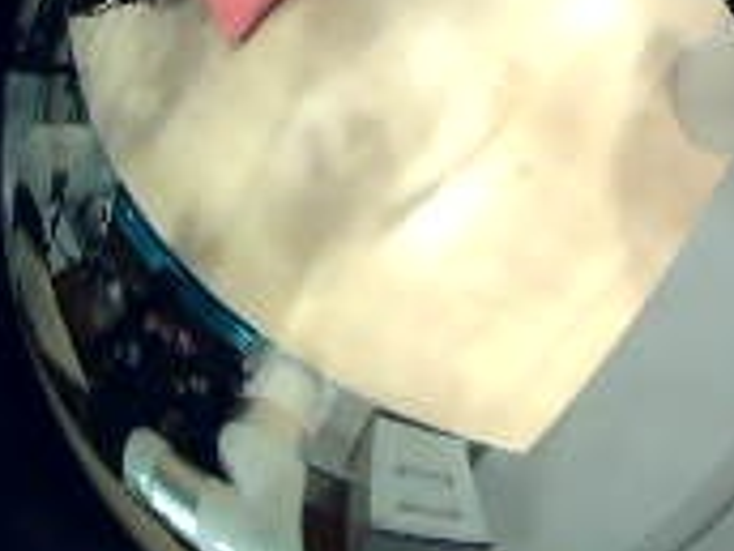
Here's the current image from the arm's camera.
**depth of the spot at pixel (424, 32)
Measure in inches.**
11.0 in

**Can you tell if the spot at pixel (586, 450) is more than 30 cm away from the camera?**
Yes

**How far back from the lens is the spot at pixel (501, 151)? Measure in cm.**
30.5 cm

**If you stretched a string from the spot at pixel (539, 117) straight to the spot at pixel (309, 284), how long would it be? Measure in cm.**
32.1 cm

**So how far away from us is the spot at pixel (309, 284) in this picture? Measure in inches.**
16.2 in

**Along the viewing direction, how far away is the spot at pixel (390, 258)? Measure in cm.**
37.7 cm

